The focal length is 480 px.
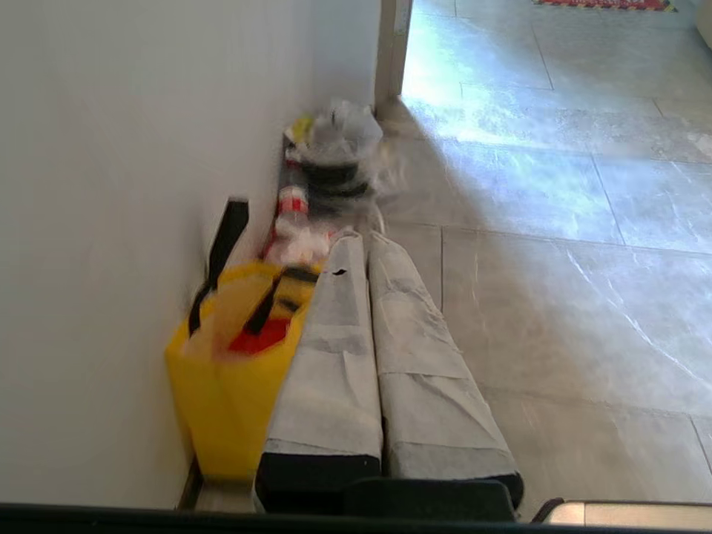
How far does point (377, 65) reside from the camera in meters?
1.318

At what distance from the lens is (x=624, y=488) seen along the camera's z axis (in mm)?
752

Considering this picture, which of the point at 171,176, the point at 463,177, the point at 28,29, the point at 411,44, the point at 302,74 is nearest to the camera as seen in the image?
the point at 28,29

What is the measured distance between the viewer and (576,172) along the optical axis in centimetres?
132.0

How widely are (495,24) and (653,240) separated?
4.415 feet

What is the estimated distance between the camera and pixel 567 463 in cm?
77.4

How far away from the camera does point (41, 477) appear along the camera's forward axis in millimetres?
356

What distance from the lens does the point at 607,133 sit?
1.466 m

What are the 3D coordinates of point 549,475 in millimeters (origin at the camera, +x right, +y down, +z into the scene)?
(297, 321, 759)

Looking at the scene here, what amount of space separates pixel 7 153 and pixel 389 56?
1.284 m

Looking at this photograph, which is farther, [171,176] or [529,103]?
[529,103]

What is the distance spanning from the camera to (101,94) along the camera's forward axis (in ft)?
1.256

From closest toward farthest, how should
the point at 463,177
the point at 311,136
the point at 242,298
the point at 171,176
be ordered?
the point at 171,176 < the point at 242,298 < the point at 311,136 < the point at 463,177

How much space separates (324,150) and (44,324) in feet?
2.505

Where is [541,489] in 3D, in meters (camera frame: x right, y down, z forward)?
(0.278, 0.337, 0.744)

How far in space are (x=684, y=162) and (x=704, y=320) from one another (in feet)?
1.920

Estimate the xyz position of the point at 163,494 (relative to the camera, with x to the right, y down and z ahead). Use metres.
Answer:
(-0.249, 0.294, 0.597)

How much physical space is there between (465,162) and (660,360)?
0.668 metres

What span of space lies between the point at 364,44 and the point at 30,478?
118.3 centimetres

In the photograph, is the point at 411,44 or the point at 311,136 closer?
the point at 311,136

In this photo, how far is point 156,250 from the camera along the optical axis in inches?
20.06

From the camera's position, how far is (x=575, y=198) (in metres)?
1.243
